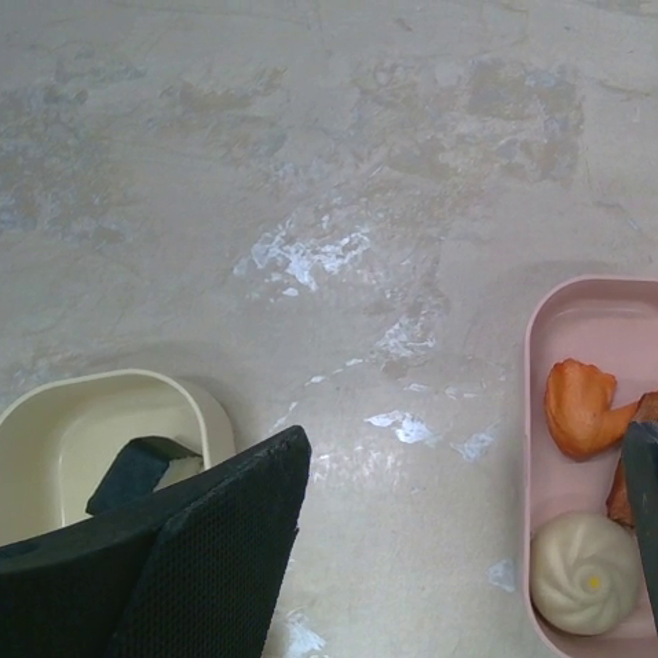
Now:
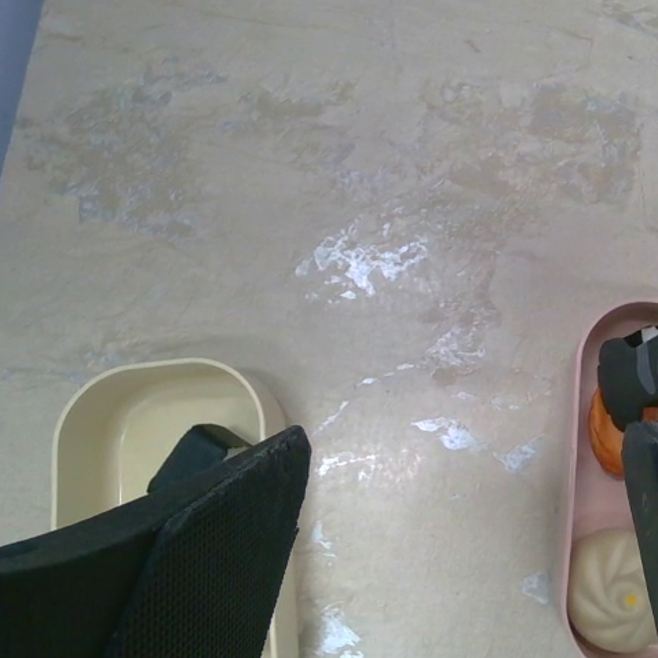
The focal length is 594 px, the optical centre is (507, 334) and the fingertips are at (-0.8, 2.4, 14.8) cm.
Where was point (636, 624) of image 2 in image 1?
[602, 606]
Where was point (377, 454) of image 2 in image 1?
[331, 454]
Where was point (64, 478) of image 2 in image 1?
out of view
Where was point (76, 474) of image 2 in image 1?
[10, 498]
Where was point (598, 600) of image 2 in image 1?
[561, 585]
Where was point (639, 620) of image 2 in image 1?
[604, 601]
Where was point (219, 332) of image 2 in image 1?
[157, 340]
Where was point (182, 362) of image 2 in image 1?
[118, 374]
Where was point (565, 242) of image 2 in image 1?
[510, 223]
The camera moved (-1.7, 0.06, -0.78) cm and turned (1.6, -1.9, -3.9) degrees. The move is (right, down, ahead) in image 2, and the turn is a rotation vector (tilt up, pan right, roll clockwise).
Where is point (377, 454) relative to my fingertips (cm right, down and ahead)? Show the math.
Same point in image 1: (331, 454)
Lens distortion: small
Corrected for the turn = (331, 454) rotated by (-1.6, 1.9, 3.9) degrees = (343, 459)
Shift in x = 343 - 377 = -34 px
Pixels from centre = 343 - 507 = -164 px
Depth = (focal length * move right - pixels from centre * move ahead) / shift = (594 * (-1.7) - (-164) * (-0.78)) / (-34) = (-1009.8 - 127.92) / (-34) = -1137.72 / (-34) = 33.5 cm
Right of the camera = (x - centre x) * depth / focal length = (377 - 507) * 33.5 / 594 = -7.3 cm
Down from the camera = (y - centre y) * depth / focal length = (454 - 334) * 33.5 / 594 = 6.8 cm
Offset = (right, down, depth) - fingertips = (-7.3, 6.8, 33.5) - (-0.8, 2.4, 14.8) = (-6.5, 4.4, 18.7) cm
Between the fingers? no
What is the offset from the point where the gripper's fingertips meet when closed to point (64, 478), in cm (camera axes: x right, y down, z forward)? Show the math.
Same point in image 1: out of view, so can't triangulate
Estimated depth ≈ 28.5 cm
Right of the camera ≈ -21.6 cm
Down from the camera ≈ 7.0 cm
Offset = (right, down, depth) - fingertips = (-21.6, 7.0, 28.5) - (-0.8, 2.4, 14.8) = (-20.8, 4.6, 13.7) cm
Between the fingers? no
